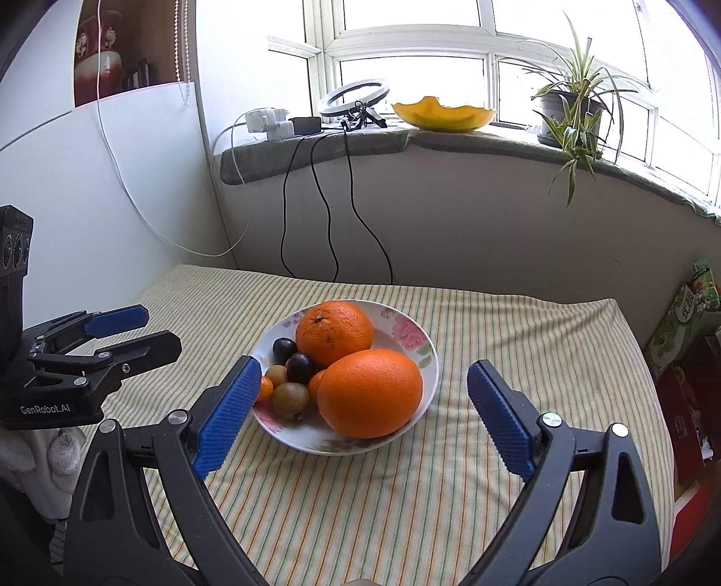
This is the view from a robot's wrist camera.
From the camera, how far is the power strip at pixel (271, 122)? Measure in metres. Round it. -> 0.47
From the camera, how far is the yellow dish at pixel (444, 115)? Measure in metres. Round it. -> 0.37
From the camera, how far is the spot at pixel (431, 141)? Measure in metres. Round it. -> 0.40
From the camera, how far is the floral bowl at pixel (425, 342)? Measure in metres. Round it. -> 0.26
From the camera, how far is the windowsill at pixel (451, 143)? Measure in metres. Round it. -> 0.40
From the camera, how far is the spot at pixel (412, 474)? Measure in metres. Round it. -> 0.18
please estimate depth for the spot at pixel (590, 203)
Measure in metres. Round it. -> 0.36
Check: the spot at pixel (289, 293) nearer than 0.2 m to camera? (Y/N) -> N
